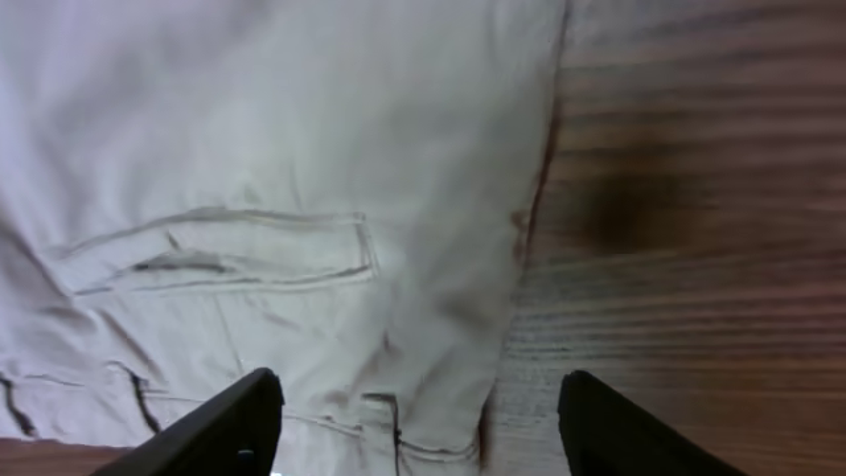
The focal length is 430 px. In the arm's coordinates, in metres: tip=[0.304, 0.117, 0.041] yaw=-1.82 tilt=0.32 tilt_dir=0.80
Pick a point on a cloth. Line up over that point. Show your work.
Cloth: pixel (271, 154)
Spot straight below the gripper: (459, 308)
Offset right in the picture: about -0.065 m
Offset up in the picture: about 0.046 m
Picture right, in the arm's axes = (cos(yaw), sin(yaw)) = (cos(-1.82), sin(-1.82)) = (-0.247, -0.969)
Picture up, in the arm's axes = (-sin(yaw), cos(yaw)) = (0.969, -0.247)
Move = offset right * picture right + offset up * picture up = -0.065 * (-0.247, -0.969) + 0.046 * (0.969, -0.247) = (0.061, 0.052) m
New position = tip + move = (0.304, 0.117) + (0.061, 0.052) = (0.365, 0.169) m
Length of the move = sqrt(0.061^2 + 0.052^2) = 0.080 m
Lined up before moving (within 0.02 m)? 0.080 >= 0.02, so no
